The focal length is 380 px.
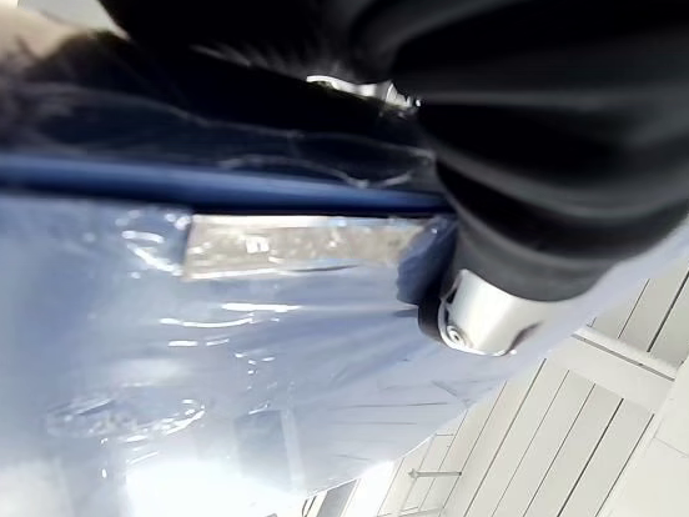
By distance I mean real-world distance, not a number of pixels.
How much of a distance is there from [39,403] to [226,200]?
0.213 feet

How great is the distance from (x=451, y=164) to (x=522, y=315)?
0.04m

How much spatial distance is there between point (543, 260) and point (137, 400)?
0.309 feet

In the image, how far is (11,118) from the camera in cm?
5.4

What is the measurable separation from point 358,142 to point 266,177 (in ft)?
0.07

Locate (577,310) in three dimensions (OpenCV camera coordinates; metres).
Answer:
(0.059, 0.013, 0.097)

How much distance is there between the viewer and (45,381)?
7.7 centimetres

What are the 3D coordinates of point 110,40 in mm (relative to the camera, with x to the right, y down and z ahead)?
(-38, -35, 61)

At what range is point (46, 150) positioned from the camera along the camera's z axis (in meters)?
0.06

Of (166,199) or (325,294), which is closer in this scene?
(166,199)

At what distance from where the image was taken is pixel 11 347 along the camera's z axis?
7.0cm

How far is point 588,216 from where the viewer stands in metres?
0.06

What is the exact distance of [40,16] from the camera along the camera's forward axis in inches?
2.45

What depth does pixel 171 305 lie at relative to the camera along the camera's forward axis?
7.3 centimetres

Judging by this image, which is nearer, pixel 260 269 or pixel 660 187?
pixel 660 187

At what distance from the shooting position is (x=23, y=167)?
0.05 metres

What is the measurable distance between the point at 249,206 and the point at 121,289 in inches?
1.11

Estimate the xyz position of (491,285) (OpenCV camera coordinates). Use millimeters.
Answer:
(30, 6, 79)

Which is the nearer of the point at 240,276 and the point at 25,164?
the point at 25,164

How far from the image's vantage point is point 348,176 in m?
0.07

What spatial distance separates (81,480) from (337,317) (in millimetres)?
89
